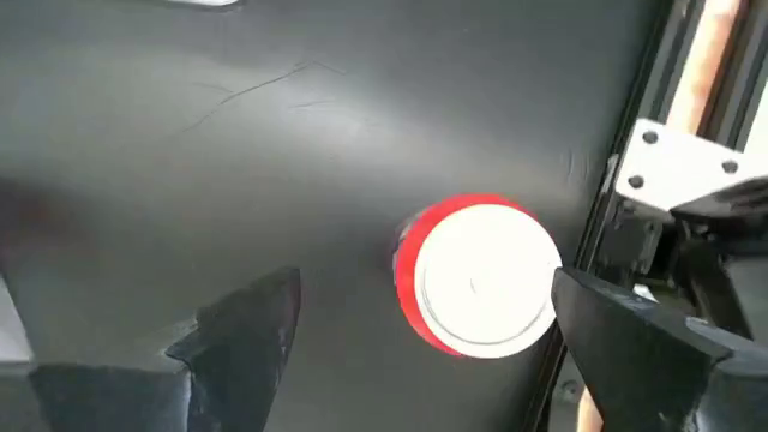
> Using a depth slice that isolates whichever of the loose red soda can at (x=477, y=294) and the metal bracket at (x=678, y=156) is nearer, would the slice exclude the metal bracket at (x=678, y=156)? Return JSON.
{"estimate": "yes"}
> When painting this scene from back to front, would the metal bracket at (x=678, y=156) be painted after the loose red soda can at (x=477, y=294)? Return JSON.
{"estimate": "no"}
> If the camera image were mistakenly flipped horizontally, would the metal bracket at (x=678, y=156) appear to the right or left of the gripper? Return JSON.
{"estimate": "left"}
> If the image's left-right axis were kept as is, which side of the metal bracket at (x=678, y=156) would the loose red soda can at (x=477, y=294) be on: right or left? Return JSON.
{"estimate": "left"}
